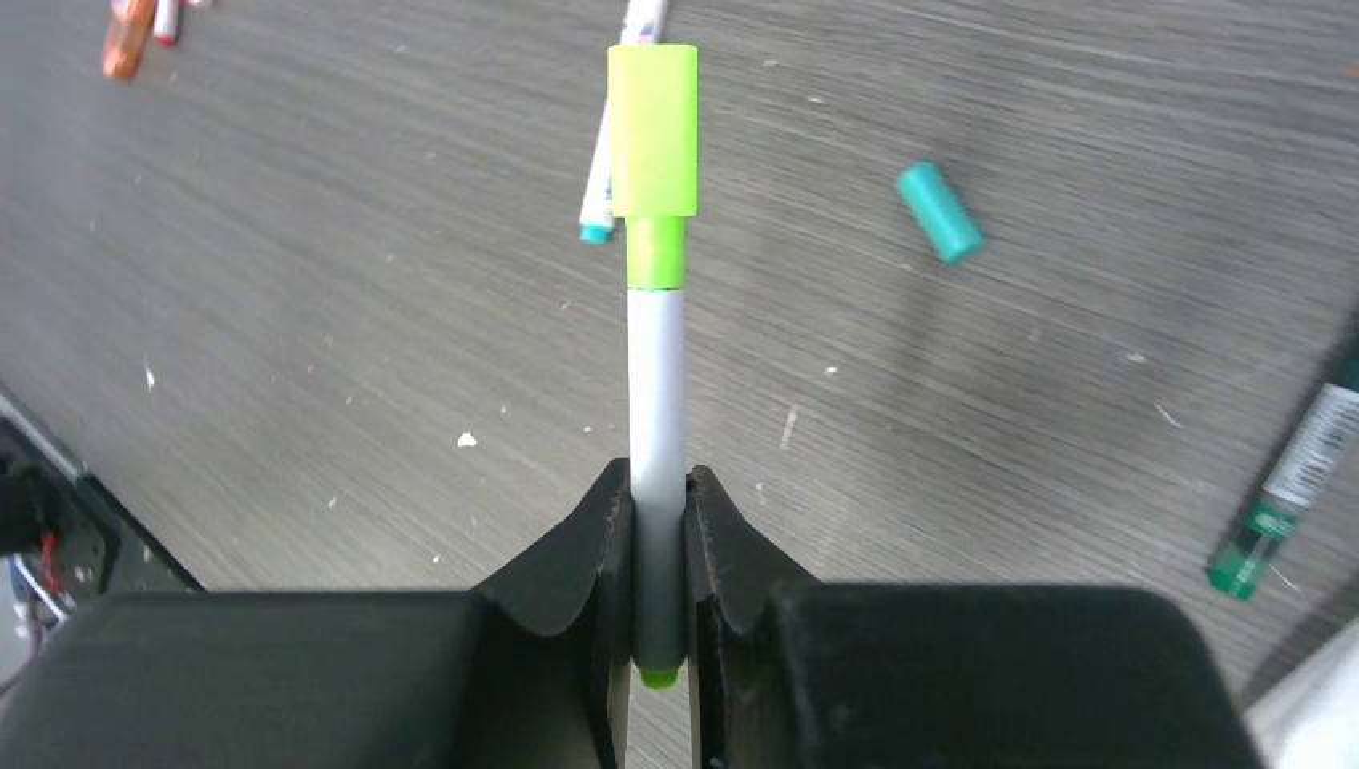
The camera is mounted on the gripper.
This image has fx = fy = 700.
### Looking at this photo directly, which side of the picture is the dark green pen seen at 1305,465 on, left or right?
Right

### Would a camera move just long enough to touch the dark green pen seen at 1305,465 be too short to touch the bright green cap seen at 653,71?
No

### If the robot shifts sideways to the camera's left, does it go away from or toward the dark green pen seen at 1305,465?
Away from

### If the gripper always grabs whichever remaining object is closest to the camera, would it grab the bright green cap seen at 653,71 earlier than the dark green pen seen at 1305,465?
Yes

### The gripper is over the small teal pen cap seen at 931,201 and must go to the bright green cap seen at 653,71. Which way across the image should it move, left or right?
Left

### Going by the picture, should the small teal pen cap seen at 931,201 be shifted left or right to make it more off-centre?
Right

